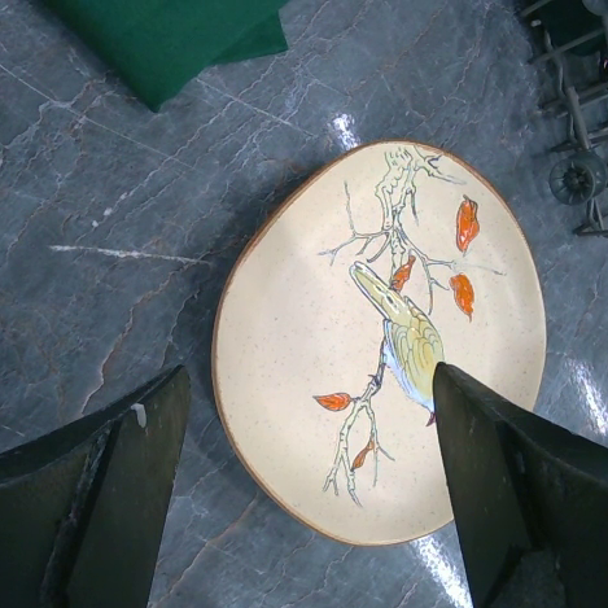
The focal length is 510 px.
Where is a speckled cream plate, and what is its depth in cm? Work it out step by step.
Pixel: (393, 268)
Opposite edges: (269, 494), (489, 187)
Size in pixels = √((489 - 269)² + (494 - 187)²) = 378 px
True size ≈ 19.5 cm
Distance = focal length × true size / size in pixels = 510 × 19.5 / 378 = 26.3 cm
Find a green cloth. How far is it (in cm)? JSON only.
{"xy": [157, 42], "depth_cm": 20.2}
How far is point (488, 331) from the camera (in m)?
0.30
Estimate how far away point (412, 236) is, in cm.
27.4
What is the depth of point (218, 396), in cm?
21.2
